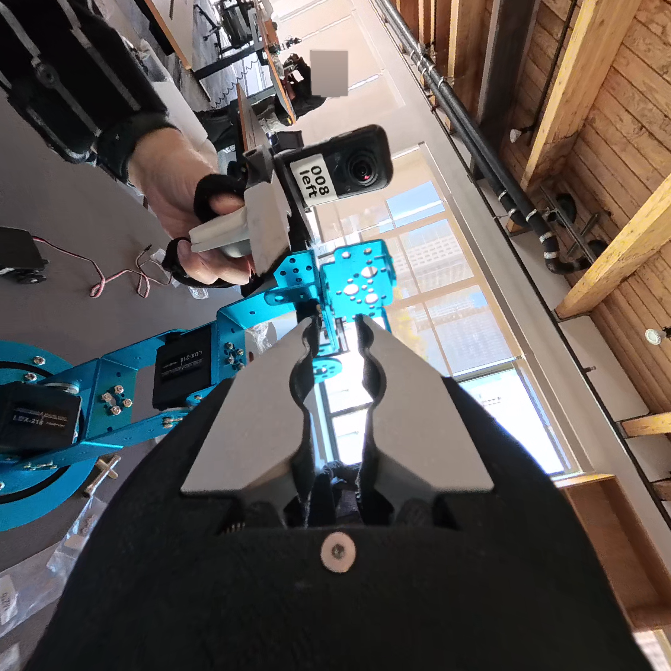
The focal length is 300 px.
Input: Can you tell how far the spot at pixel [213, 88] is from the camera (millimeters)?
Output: 4346 millimeters
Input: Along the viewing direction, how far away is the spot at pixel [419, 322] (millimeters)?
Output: 3945 millimeters
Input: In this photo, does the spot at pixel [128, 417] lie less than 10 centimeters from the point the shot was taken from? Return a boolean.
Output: False
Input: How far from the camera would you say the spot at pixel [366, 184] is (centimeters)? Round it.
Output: 25 centimeters
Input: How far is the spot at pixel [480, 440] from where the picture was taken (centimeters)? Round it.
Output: 7 centimeters
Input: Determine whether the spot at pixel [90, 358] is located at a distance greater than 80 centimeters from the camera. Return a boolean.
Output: False
